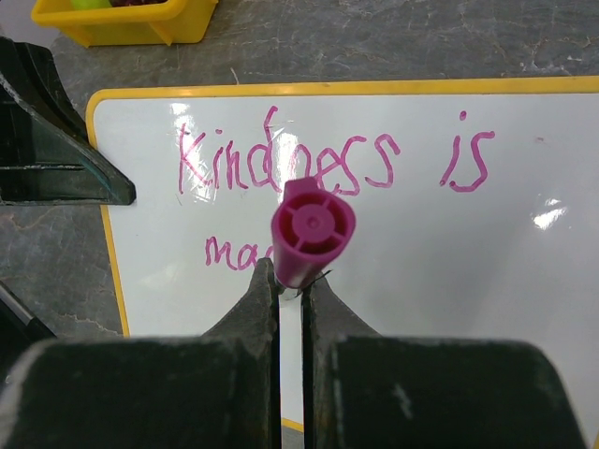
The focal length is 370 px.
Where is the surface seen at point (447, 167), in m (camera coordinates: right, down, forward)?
(0.063, -0.024, 0.154)

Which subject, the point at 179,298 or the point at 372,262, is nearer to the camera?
the point at 372,262

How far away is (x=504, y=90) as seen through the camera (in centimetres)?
14.0

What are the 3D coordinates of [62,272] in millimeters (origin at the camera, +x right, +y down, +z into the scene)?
(-253, 51, 388)

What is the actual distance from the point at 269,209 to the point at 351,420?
0.17m

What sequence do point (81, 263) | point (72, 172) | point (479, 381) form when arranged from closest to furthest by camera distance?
point (479, 381) → point (72, 172) → point (81, 263)

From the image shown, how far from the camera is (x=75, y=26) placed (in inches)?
17.74

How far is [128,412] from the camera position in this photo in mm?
32

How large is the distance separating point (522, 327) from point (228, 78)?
1.161 ft

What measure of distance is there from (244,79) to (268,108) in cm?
23.0

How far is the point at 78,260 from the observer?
1.266 feet

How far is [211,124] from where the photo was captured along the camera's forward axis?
0.640 ft

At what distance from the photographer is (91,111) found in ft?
0.74

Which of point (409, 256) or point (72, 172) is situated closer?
point (409, 256)

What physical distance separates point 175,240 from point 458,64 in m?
0.27

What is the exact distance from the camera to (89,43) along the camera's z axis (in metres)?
0.49

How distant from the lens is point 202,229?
218mm

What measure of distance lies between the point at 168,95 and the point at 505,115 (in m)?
0.17

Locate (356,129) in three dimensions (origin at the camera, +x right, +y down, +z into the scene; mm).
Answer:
(26, -43, 165)

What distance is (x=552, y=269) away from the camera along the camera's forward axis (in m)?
0.15

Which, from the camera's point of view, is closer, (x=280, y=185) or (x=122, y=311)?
(x=280, y=185)

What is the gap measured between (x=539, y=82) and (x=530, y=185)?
1.52 inches

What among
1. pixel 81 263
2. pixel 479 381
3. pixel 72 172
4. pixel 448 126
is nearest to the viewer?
pixel 479 381
